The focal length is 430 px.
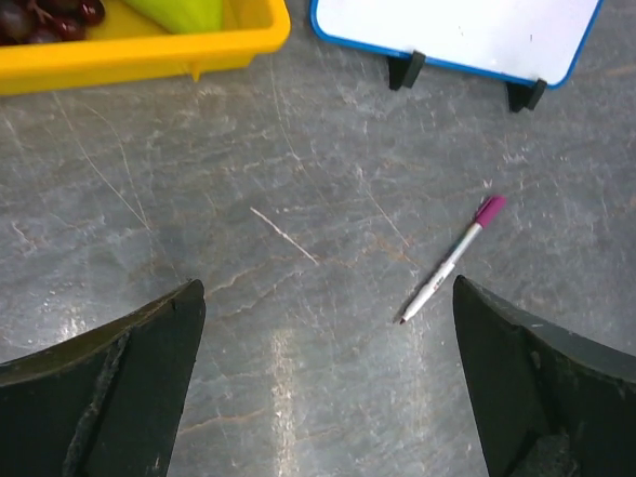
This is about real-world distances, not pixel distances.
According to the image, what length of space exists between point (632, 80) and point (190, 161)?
58.4cm

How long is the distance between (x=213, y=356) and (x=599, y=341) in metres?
0.42

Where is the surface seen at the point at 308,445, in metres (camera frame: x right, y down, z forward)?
(-0.007, 0.156, 0.321)

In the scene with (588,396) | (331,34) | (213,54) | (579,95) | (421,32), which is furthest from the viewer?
(579,95)

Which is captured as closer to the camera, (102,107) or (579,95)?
(102,107)

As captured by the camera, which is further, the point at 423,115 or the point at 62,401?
the point at 423,115

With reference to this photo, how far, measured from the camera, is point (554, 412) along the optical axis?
79 mm

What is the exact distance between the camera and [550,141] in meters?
0.47

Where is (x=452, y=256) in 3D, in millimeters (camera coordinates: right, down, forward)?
(124, 17, 386)

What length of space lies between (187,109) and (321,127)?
108 mm

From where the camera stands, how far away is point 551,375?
8.1 cm

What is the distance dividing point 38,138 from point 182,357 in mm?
230

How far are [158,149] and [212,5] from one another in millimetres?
107

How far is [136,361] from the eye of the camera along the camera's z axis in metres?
0.10

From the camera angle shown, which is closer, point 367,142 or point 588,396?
point 588,396

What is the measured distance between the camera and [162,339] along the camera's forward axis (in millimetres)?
112

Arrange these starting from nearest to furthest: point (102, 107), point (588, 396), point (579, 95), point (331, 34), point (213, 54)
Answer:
point (588, 396) < point (213, 54) < point (102, 107) < point (331, 34) < point (579, 95)

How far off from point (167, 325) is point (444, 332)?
1.027 ft

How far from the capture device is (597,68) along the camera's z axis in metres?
0.52

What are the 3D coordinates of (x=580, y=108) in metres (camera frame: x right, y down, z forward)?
(0.316, -0.156, 0.494)

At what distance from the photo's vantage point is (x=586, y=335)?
45.1cm

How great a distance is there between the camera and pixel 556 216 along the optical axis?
0.46 meters

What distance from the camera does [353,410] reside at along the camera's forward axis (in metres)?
0.34
